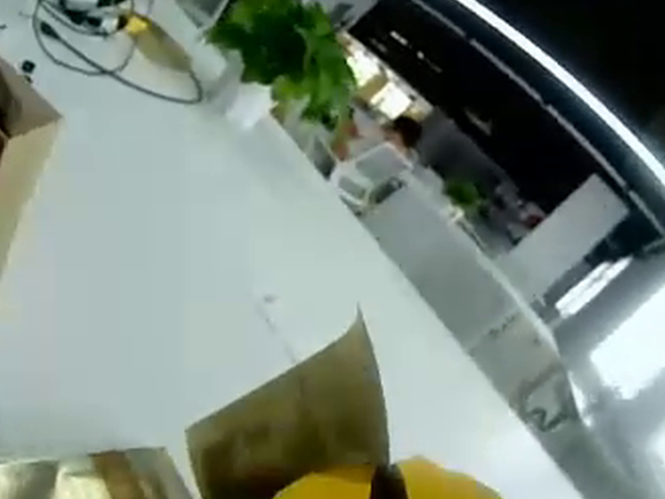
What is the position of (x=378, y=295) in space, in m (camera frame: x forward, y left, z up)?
(0.796, -0.085, -0.085)

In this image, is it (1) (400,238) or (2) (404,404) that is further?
(1) (400,238)

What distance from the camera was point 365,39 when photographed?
5326 millimetres

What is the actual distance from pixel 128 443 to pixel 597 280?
645.2cm

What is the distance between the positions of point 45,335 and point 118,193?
0.711 ft

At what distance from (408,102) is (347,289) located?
5.18 m

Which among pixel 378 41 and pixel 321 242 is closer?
pixel 321 242

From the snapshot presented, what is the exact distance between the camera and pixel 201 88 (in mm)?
908

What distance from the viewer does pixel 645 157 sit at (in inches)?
128.03

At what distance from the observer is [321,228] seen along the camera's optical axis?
84.0cm

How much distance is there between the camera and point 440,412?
24.24 inches

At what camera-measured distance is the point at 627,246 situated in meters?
5.11

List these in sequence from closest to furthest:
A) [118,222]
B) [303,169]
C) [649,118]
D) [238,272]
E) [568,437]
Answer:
[118,222] < [238,272] < [303,169] < [568,437] < [649,118]

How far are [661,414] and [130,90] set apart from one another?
2587 mm

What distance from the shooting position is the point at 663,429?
154.2cm

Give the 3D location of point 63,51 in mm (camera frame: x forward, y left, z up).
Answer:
(522, 424, 307)

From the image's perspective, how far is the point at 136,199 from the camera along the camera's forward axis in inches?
17.32

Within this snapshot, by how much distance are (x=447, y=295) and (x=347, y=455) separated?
1.06 metres

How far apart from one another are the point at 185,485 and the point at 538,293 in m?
5.84

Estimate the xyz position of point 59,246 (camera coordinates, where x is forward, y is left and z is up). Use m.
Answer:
(0.305, 0.227, 0.005)

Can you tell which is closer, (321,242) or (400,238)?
(321,242)

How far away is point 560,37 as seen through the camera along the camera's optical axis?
123.84 inches

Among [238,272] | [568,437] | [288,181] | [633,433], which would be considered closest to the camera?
[238,272]
